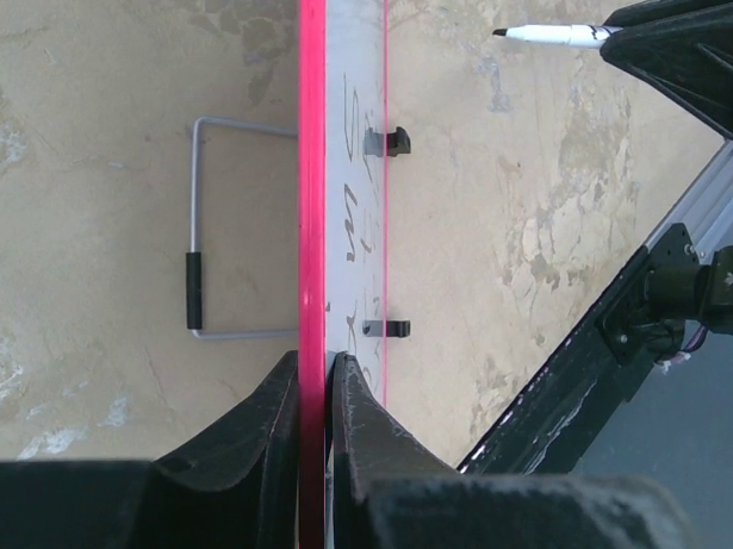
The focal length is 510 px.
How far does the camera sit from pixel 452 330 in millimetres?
475

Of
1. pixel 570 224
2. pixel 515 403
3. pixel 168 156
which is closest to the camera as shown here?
pixel 168 156

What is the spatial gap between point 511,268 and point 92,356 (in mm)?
378

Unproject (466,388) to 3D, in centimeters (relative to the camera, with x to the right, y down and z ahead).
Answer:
(9.4, 10.8, 48.5)

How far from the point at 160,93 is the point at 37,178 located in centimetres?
9.5

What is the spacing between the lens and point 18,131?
11.70 inches

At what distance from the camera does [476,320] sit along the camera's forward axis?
490 mm

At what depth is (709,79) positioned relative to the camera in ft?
0.781

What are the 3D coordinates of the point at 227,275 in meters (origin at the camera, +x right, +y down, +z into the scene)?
(-0.100, 0.001, 0.363)

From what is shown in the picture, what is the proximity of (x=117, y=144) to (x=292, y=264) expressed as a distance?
14.5 centimetres

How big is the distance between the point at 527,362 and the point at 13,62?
1.609 feet

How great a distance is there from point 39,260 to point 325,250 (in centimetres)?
26.6

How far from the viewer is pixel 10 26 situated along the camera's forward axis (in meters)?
0.294

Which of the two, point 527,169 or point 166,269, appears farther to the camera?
point 527,169

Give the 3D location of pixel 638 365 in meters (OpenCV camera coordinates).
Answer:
(0.321, 0.107, 0.613)

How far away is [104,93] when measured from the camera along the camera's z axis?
1.053 feet

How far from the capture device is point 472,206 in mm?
486

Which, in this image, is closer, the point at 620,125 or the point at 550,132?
the point at 550,132

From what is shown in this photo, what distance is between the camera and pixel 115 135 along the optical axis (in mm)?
325

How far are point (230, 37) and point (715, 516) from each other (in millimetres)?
840

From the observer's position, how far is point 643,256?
24.39 inches

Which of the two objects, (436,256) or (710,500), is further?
(710,500)

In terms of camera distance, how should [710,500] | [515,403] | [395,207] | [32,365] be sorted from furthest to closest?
[710,500] → [515,403] → [395,207] → [32,365]
